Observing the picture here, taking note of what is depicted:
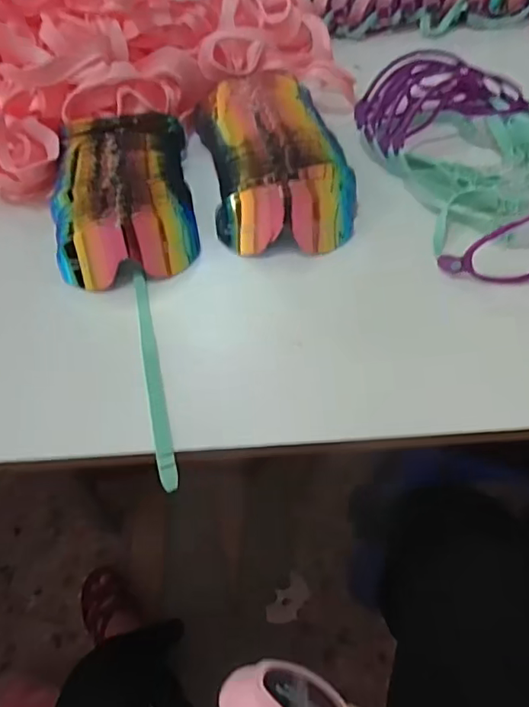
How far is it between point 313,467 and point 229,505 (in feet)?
0.64

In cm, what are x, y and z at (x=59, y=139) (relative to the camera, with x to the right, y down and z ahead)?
(-22.4, -23.3, 60.4)

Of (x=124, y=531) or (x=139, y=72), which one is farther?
(x=124, y=531)

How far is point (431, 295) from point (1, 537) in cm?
105.0

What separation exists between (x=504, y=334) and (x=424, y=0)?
568 mm

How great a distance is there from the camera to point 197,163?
615mm

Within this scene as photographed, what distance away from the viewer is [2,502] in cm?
118.9

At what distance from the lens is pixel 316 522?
1.14 m

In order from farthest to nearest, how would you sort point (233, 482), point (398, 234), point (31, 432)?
point (233, 482)
point (31, 432)
point (398, 234)

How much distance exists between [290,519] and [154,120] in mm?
816

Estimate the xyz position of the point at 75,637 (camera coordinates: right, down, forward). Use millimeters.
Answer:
(-349, 526, 1024)

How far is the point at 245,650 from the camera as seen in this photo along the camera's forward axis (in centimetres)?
97.4

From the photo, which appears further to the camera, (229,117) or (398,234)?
(229,117)

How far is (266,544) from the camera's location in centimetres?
110.8

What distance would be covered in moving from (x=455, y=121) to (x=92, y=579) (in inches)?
38.75

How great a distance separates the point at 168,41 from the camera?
656mm

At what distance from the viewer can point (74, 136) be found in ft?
1.98

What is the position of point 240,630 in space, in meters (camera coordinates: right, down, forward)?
(-0.043, 0.497, 0.994)

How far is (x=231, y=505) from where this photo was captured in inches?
44.40

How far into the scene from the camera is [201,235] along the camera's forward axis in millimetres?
535

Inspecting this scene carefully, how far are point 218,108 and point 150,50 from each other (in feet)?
0.35

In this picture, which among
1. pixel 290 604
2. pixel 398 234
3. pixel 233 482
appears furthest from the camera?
pixel 233 482

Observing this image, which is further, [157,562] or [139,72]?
[157,562]
